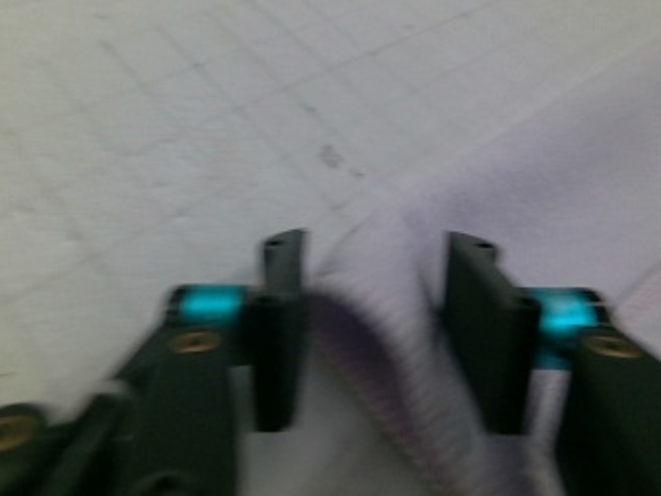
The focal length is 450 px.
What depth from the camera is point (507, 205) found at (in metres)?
0.133

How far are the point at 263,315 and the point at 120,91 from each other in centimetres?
10.5

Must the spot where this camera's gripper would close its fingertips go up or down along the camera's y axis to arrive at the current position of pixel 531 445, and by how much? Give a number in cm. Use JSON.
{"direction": "down", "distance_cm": 3.0}

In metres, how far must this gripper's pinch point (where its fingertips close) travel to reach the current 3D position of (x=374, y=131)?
0.059

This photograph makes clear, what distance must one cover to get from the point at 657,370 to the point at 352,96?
12.4 centimetres

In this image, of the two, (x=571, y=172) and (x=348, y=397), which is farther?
(x=571, y=172)

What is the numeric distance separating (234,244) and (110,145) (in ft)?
0.157

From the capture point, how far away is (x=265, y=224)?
123 millimetres

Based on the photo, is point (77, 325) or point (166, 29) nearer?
point (77, 325)

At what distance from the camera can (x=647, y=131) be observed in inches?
6.90

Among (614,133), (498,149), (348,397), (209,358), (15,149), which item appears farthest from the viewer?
(614,133)

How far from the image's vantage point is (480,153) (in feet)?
0.478

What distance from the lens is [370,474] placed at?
9.3 cm

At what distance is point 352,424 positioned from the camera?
9.4cm

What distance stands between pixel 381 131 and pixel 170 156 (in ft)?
0.221

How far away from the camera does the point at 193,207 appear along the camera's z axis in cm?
12.1

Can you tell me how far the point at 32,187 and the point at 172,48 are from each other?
0.069 metres

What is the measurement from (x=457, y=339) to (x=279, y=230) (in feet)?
0.185

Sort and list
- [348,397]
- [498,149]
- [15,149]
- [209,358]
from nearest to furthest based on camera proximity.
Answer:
[209,358] → [348,397] → [15,149] → [498,149]

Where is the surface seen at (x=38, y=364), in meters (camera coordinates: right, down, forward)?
(-0.061, 0.024, 0.094)

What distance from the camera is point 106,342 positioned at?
9.8 centimetres

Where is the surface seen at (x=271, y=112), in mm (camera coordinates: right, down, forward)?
(-19, -44, 145)

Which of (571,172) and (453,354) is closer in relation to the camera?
(453,354)

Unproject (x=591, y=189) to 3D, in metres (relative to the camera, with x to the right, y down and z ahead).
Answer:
(0.088, -0.020, 0.149)

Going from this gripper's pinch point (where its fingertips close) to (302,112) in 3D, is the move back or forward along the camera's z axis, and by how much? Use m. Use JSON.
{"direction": "forward", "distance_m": 0.035}

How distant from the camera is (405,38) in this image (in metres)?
0.180

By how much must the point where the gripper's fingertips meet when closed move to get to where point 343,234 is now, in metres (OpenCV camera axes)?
(-0.007, -0.011, 0.010)
